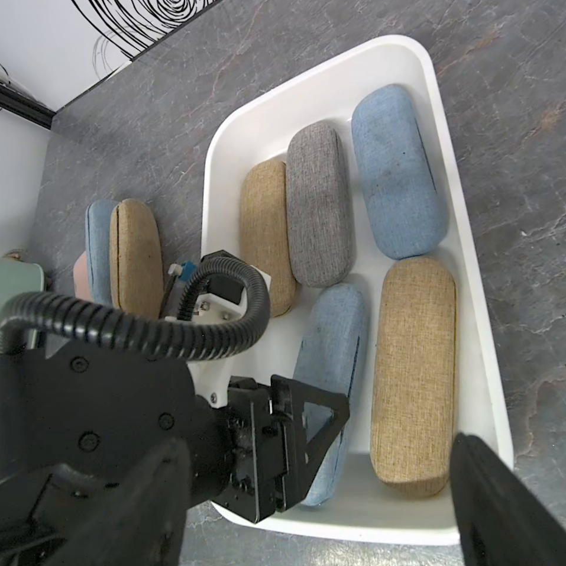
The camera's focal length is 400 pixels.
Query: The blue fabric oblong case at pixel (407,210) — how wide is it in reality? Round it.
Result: around 6 cm
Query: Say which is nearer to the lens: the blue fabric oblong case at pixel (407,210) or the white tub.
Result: the white tub
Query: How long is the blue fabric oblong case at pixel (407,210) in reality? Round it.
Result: around 15 cm
